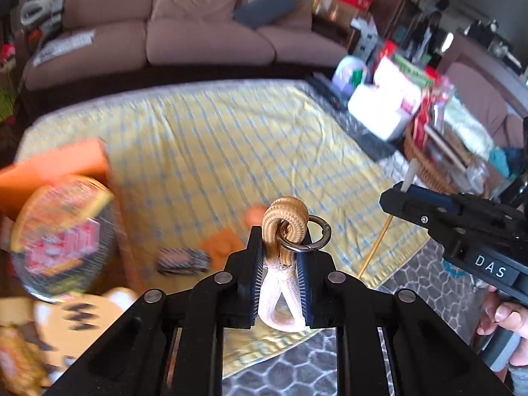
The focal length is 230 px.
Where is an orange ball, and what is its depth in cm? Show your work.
Position in the image: (254, 214)
Endpoints: (249, 228), (258, 204)
Apparent size = sqrt((258 - 249)^2 + (228 - 204)^2) = 26 px
True size: about 3.3 cm
Depth = focal length * true size / apparent size = 230 * 3.3 / 26 = 29.2 cm
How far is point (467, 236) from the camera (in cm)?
10.3
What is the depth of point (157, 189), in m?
0.302
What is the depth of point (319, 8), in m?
1.705
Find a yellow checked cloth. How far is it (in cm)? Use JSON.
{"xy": [194, 153], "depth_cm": 37.1}
